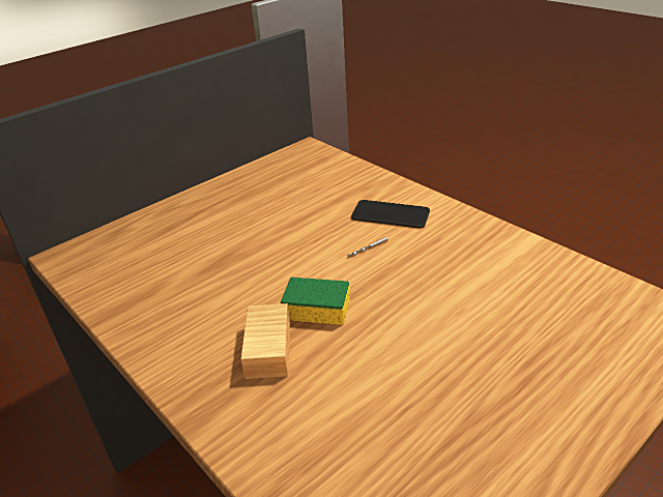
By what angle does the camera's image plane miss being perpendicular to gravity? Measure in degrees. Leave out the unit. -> 55
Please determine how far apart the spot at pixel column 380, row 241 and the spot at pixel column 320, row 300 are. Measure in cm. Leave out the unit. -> 23.4
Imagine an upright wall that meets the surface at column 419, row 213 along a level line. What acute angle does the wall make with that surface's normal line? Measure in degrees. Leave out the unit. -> 0
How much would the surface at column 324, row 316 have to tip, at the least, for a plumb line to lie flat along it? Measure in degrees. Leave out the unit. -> 0
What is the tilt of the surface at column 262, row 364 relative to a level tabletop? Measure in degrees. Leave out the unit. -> 90
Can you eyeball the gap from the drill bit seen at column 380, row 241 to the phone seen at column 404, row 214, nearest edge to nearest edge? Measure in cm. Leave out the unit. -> 5.1
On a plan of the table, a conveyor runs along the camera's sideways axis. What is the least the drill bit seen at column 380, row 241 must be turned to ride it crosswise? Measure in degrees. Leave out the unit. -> 59
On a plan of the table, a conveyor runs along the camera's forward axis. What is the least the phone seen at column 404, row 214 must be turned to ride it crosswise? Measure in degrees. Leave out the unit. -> 18
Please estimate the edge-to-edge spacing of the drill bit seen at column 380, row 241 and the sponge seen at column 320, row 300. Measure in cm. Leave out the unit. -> 11.4
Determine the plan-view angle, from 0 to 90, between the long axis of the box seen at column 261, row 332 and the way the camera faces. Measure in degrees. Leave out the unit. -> 1
